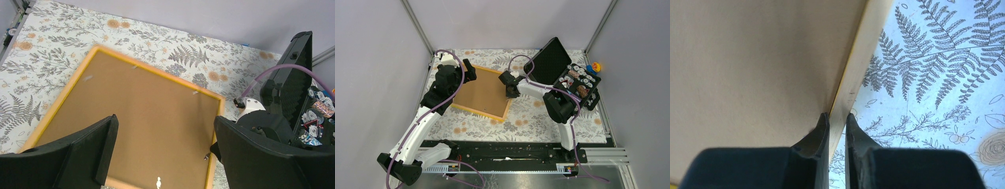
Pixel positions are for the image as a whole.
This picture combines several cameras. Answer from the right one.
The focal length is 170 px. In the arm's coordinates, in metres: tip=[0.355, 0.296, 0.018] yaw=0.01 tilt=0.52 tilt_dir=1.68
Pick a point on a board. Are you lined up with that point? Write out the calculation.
Board: at (757, 67)
Where the gripper would land: (838, 111)
Gap right in the image ≈ -0.072 m
Gap up in the image ≈ 0.043 m
Image right, in the arm's axes = (cos(yaw), sin(yaw)) = (cos(0.01), sin(0.01)) = (1.000, 0.010)
Image up, in the arm's axes = (-sin(yaw), cos(yaw)) = (-0.010, 1.000)
Move = gap right × image right + gap up × image up = -0.072 × (1.000, 0.010) + 0.043 × (-0.010, 1.000) = (-0.072, 0.042) m
Target = tip + move = (0.355, 0.296) + (-0.072, 0.042) = (0.283, 0.338) m
Length of the move = √((-0.072)² + 0.042²) = 0.083 m
Lined up (within 0.02 m)? 0.083 ≥ 0.02, so no
